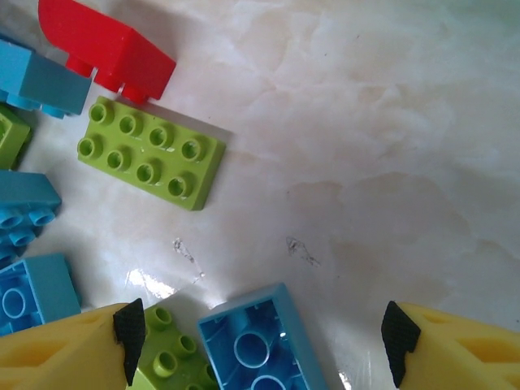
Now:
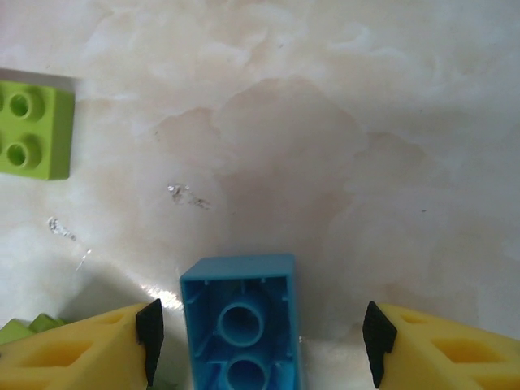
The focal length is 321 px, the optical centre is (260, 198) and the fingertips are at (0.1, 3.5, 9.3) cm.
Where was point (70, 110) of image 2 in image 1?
[219, 157]
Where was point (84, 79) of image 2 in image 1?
[237, 134]
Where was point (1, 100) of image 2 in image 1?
[174, 140]
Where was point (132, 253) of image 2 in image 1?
[238, 285]
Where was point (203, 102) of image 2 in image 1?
[335, 178]
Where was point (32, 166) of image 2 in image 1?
[183, 198]
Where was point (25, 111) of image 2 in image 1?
[193, 155]
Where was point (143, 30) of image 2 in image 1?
[297, 108]
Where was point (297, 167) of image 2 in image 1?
[406, 252]
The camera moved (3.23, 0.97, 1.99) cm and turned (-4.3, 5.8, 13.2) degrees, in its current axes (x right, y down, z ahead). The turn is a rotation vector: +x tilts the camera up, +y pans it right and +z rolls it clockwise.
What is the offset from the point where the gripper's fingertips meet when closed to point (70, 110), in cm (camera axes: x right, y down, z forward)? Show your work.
Match in image 1: (219, 157)
Lens distortion: small
Without the rotation = (219, 157) rotated by (4.3, -5.8, -13.2) degrees = (174, 146)
Shift in x = 174 - 70 = 104 px
Pixels from centre = 174 - 260 = -86 px
Depth = (focal length * move right - pixels from centre * move ahead) / shift = (321 * 3.23 - (-86) * 1.99) / 104 = (1036.83 - (-171.14)) / 104 = 1207.97 / 104 = 11.6 cm
Right of the camera = (x - centre x) * depth / focal length = (70 - 260) * 11.6 / 321 = -6.9 cm
Down from the camera = (y - centre y) * depth / focal length = (110 - 198) * 11.6 / 321 = -3.2 cm
Offset = (right, down, depth) - fingertips = (-6.9, -3.2, 11.6) - (0.1, 3.5, 9.3) = (-7.0, -6.7, 2.3) cm
If I closed now, would that point be between the fingertips? no
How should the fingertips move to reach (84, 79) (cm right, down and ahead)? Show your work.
Match in image 1: (237, 134)
Lens distortion: small
Without the rotation = (237, 134) rotated by (4.3, -5.8, -13.2) degrees = (186, 119)
Shift in x = 186 - 84 = 102 px
Pixels from centre = 186 - 260 = -74 px
Depth = (focal length * move right - pixels from centre * move ahead) / shift = (321 * 3.23 - (-74) * 1.99) / 102 = (1036.83 - (-147.26)) / 102 = 1184.09 / 102 = 11.6 cm
Right of the camera = (x - centre x) * depth / focal length = (84 - 260) * 11.6 / 321 = -6.4 cm
Down from the camera = (y - centre y) * depth / focal length = (79 - 198) * 11.6 / 321 = -4.3 cm
Offset = (right, down, depth) - fingertips = (-6.4, -4.3, 11.6) - (0.1, 3.5, 9.3) = (-6.5, -7.8, 2.3) cm
If I closed now, would that point be between the fingertips? no
